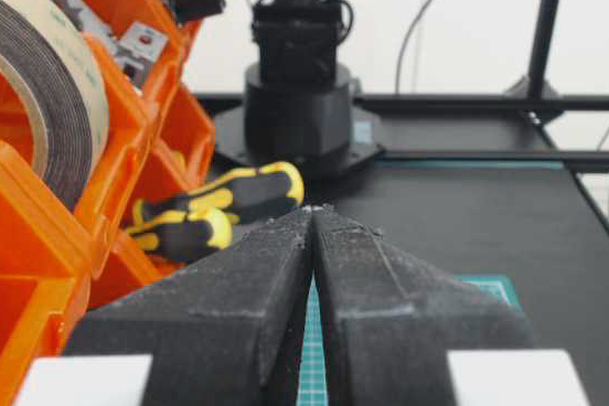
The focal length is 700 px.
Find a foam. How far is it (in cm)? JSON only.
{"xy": [41, 76], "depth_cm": 24.1}
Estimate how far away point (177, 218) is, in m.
0.38
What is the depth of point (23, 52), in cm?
23.6
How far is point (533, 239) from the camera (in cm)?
12.9
